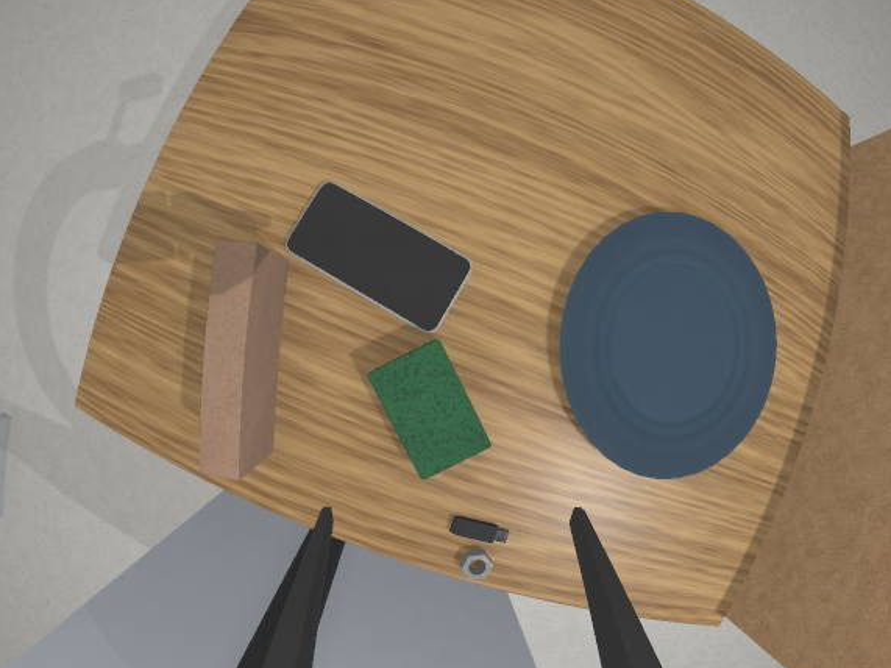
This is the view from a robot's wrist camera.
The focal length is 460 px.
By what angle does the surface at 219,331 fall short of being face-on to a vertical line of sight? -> 0 deg.
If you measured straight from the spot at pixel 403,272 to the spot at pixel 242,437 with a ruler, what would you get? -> 19 cm.
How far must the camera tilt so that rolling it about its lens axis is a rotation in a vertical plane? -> 86 deg.
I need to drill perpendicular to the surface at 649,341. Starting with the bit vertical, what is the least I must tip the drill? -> 0 deg.
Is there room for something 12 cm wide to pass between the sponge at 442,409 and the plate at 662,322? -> No.
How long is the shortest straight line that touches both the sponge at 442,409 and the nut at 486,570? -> 9 cm.
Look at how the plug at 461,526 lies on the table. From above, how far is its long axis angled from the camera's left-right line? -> 17 deg.
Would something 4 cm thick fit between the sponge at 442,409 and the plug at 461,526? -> Yes.
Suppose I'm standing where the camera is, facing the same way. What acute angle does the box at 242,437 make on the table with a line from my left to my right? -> 84 deg.
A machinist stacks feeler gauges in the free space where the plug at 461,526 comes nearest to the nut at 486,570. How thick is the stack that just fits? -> 1 cm.
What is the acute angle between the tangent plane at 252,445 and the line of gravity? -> 0 deg.
